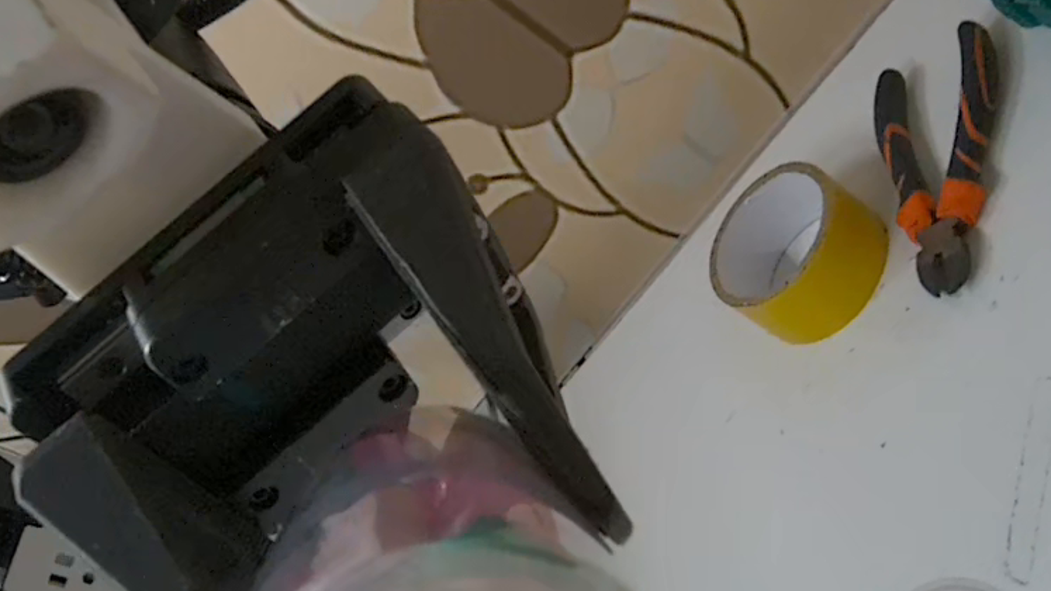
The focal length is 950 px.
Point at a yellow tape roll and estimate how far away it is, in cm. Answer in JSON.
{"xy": [808, 284], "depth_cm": 52.5}
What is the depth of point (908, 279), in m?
0.517
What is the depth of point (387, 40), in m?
0.677
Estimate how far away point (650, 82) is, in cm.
70.9
